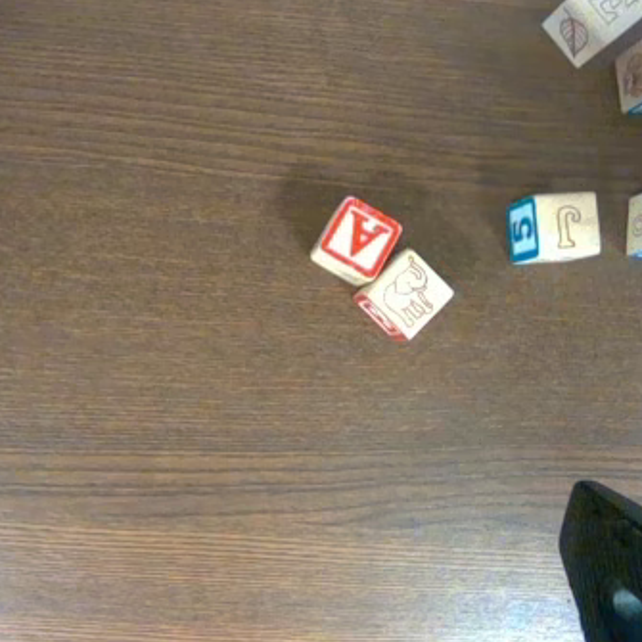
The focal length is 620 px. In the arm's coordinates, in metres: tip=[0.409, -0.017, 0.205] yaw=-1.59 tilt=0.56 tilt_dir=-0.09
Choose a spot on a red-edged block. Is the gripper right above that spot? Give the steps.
Red-edged block: at (361, 234)
Where the gripper would land: (240, 413)
Gap right in the image ≈ 0.054 m
Gap up in the image ≈ 0.084 m
Image right, in the arm's axes = (cos(yaw), sin(yaw)) = (cos(-1.59), sin(-1.59)) = (-0.019, -1.000)
Image up, in the arm's axes = (-sin(yaw), cos(yaw)) = (1.000, -0.019)
Move = gap right × image right + gap up × image up = 0.054 × (-0.019, -1.000) + 0.084 × (1.000, -0.019) = (0.083, -0.056) m
New position = tip + move = (0.409, -0.017) + (0.083, -0.056) = (0.492, -0.073) m
Length of the move = √(0.083² + (-0.056)²) = 0.100 m
Lined up (within 0.02 m)? 0.100 ≥ 0.02, so no
